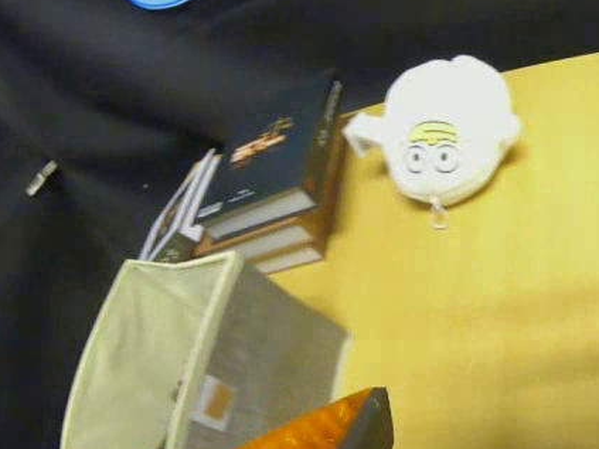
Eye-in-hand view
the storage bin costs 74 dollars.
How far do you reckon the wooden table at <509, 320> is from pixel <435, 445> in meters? 0.144 meters.
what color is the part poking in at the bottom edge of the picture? orange and black
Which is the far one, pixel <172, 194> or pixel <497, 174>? Pixel <172, 194>.
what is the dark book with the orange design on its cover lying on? on top of other books
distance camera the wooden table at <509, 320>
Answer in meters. 0.368 meters.
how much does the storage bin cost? the storage bin costs 74 dollars.
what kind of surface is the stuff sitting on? it's all on a flat yellowish tabletop with black cloth behind it.
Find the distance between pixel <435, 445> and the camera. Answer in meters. 0.338 meters.
